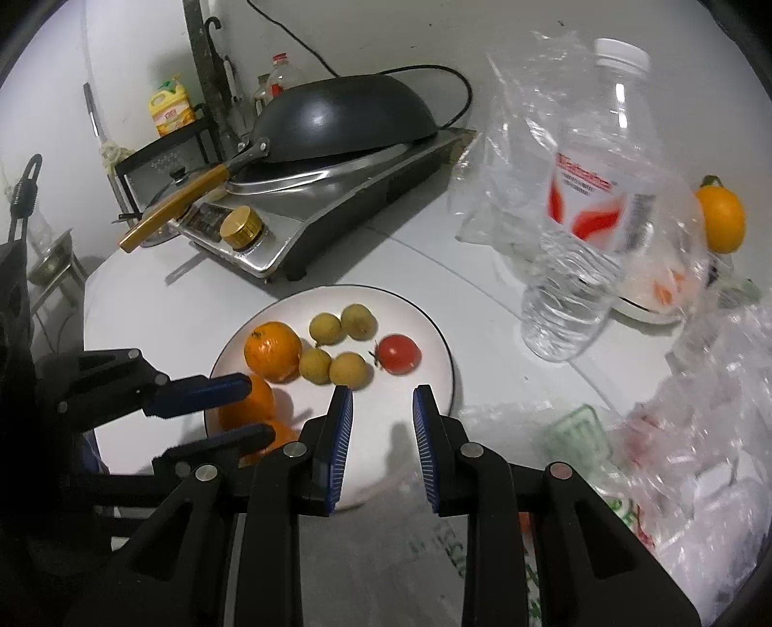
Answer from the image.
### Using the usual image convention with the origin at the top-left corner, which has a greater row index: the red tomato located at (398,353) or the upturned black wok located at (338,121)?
The red tomato.

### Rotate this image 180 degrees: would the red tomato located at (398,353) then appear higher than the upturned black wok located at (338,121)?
Yes.

